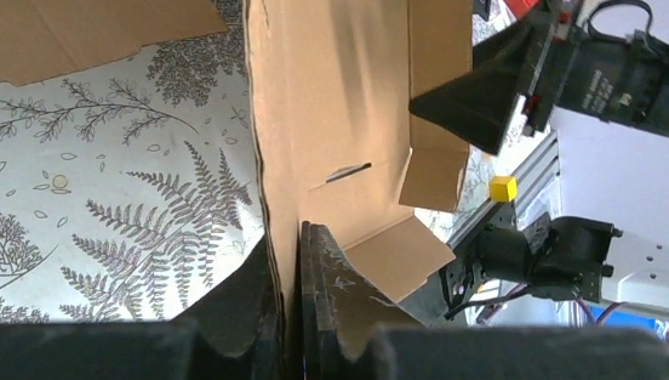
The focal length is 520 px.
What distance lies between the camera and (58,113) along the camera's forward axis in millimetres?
263

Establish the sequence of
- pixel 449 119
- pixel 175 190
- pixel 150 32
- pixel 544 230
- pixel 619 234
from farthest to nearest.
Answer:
pixel 544 230
pixel 619 234
pixel 449 119
pixel 175 190
pixel 150 32

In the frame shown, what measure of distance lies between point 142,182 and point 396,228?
0.270 meters

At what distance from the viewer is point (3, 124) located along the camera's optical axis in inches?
9.58

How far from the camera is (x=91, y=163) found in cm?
27.9

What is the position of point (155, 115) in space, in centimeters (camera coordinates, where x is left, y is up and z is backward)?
(10.8, 4.5, -30.7)

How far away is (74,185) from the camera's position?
0.273m

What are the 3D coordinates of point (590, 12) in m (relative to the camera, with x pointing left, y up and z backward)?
(-0.170, 0.118, -0.347)

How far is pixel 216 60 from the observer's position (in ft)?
1.109

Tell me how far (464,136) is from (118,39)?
256mm

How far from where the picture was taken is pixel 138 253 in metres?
0.306

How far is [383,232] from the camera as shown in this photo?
1.626ft

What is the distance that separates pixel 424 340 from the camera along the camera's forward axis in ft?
0.109

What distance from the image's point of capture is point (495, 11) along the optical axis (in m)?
0.658

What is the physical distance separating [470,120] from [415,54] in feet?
0.409

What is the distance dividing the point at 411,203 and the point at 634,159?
50.9cm

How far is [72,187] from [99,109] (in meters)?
0.045

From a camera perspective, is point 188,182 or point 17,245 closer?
point 17,245

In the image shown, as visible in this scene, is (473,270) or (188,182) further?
(473,270)

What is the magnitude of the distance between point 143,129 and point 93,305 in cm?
10.4

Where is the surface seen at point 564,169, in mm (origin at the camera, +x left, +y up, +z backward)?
(-385, 36, -892)

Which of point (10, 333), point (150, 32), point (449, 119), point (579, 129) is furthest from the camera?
point (579, 129)

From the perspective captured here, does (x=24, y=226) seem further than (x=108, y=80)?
No
